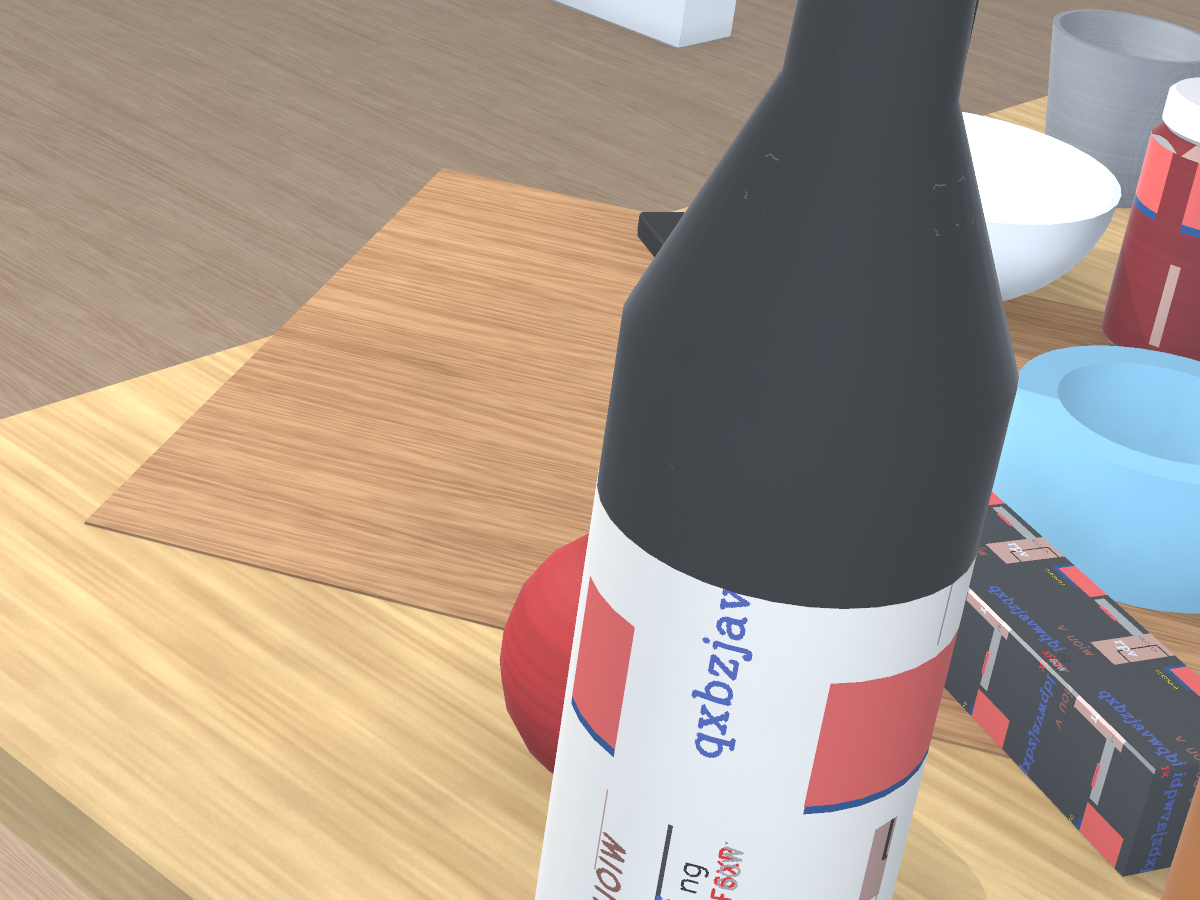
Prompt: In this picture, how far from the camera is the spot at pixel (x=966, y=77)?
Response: 377.3 centimetres

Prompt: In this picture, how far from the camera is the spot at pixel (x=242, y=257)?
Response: 267.6 centimetres

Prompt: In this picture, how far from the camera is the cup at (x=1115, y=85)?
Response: 102.1 centimetres

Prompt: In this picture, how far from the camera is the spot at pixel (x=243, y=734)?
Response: 58.4 centimetres

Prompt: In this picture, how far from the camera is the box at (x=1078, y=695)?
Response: 58.8 centimetres

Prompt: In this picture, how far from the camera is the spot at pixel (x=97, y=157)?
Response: 290.7 centimetres

